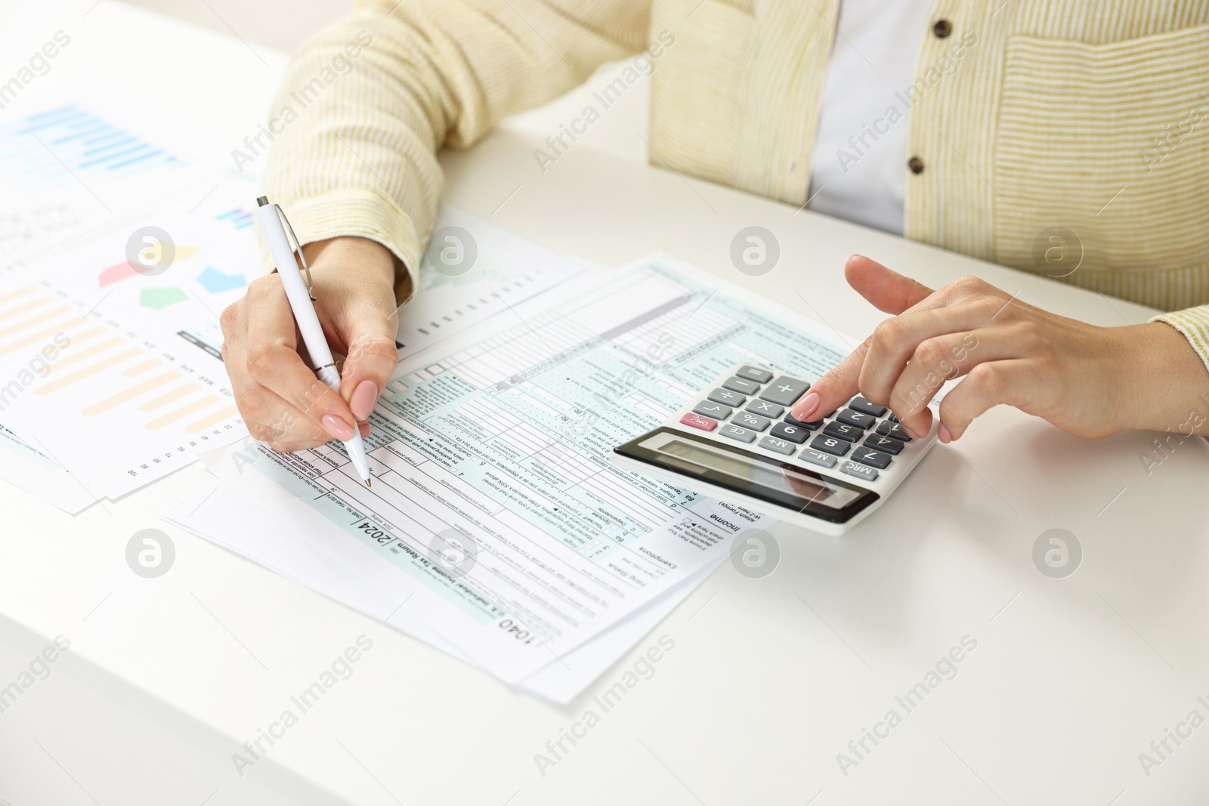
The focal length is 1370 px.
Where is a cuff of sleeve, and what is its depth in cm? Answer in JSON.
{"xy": [360, 225], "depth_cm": 69.3}
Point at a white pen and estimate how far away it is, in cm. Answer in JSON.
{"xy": [307, 314], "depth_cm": 59.4}
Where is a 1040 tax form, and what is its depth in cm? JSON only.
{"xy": [537, 463], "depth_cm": 58.6}
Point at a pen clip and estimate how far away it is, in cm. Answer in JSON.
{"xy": [299, 250], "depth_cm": 60.8}
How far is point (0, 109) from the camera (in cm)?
91.0
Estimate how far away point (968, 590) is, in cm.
52.9
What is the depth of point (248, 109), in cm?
92.2
